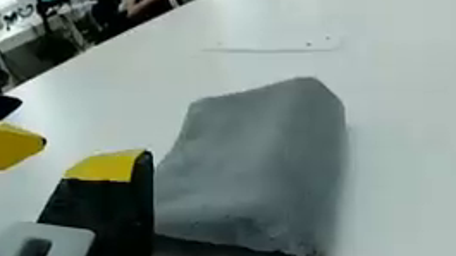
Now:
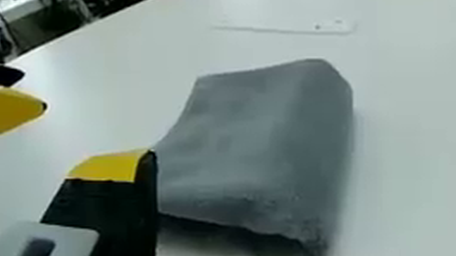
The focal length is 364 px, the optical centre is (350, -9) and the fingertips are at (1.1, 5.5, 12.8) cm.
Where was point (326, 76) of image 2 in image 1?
[317, 93]
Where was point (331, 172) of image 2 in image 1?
[325, 188]
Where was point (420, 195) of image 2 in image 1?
[415, 205]
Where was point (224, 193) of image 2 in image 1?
[220, 213]
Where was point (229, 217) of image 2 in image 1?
[225, 236]
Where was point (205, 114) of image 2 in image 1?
[199, 137]
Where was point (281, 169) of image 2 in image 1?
[275, 187]
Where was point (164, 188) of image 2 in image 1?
[161, 210]
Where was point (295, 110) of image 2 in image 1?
[287, 129]
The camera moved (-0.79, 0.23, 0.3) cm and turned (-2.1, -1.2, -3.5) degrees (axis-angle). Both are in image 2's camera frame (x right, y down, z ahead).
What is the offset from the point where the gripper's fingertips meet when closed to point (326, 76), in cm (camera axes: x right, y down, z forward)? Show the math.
Match in image 1: (317, 93)
Lens distortion: small
Without the rotation = (317, 93) rotated by (2.1, 1.2, 3.5) degrees = (319, 77)
Shift in x = 319 - 326 = -7 px, too small to triangulate
Depth by eye ≈ 33.3 cm
Right of the camera ≈ -2.3 cm
Down from the camera ≈ 8.0 cm
Offset = (right, down, depth) - fingertips = (-2.3, 8.0, 33.3) - (1.1, 5.5, 12.8) = (-3.4, 2.5, 20.5) cm
Would closing now pinch that exact spot? no
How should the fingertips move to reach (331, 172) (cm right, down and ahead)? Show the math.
Match in image 1: (325, 188)
Lens distortion: too large to triangulate
Depth by eye ≈ 24.3 cm
Right of the camera ≈ -1.4 cm
Down from the camera ≈ 13.3 cm
Offset = (right, down, depth) - fingertips = (-1.4, 13.3, 24.3) - (1.1, 5.5, 12.8) = (-2.5, 7.8, 11.5) cm
Would closing now pinch that exact spot? no
